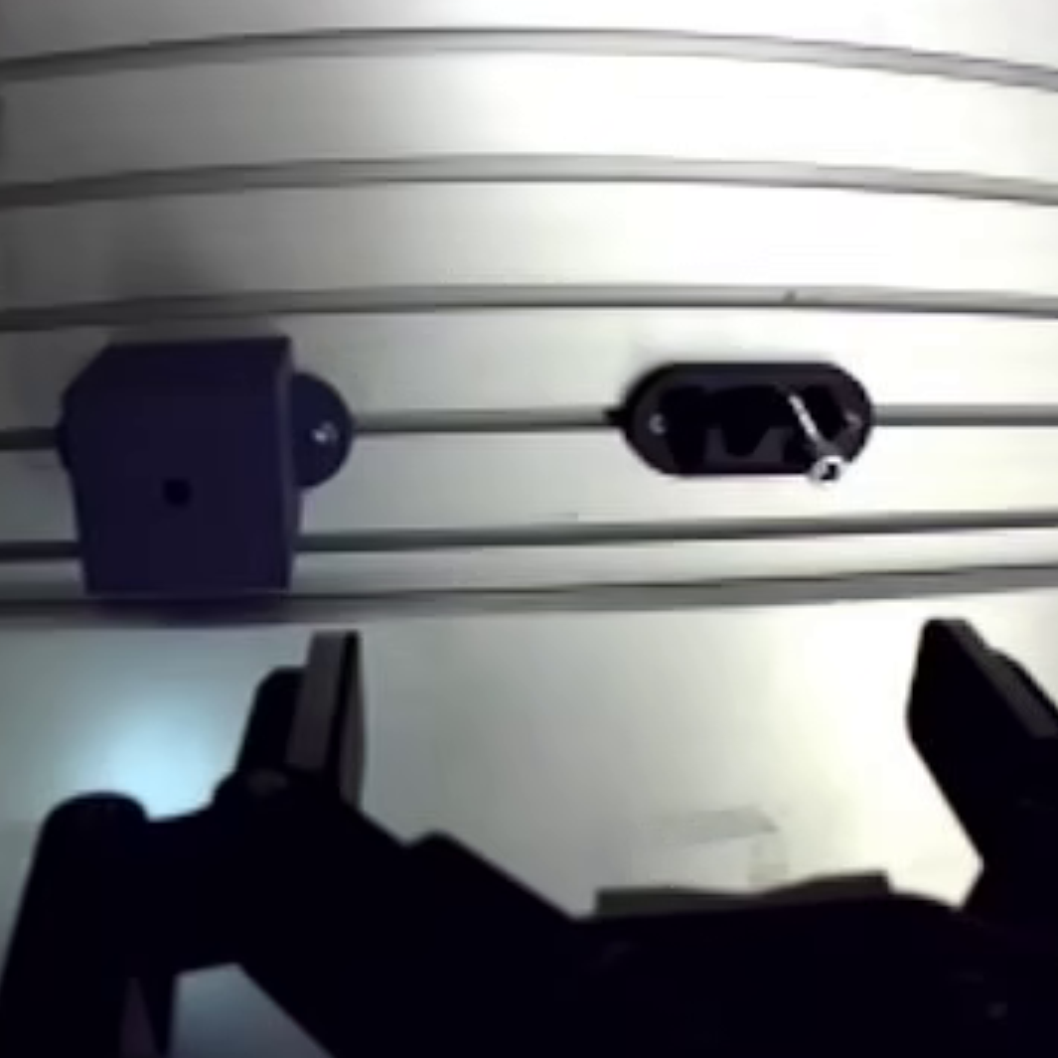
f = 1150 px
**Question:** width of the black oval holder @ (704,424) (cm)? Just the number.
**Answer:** 4.5

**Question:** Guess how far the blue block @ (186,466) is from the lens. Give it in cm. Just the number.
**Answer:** 38.2

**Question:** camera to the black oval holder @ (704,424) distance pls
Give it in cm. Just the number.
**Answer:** 44.1

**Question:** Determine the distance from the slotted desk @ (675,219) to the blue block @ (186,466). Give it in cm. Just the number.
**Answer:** 20.7

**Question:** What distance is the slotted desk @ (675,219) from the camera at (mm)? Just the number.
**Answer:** 425

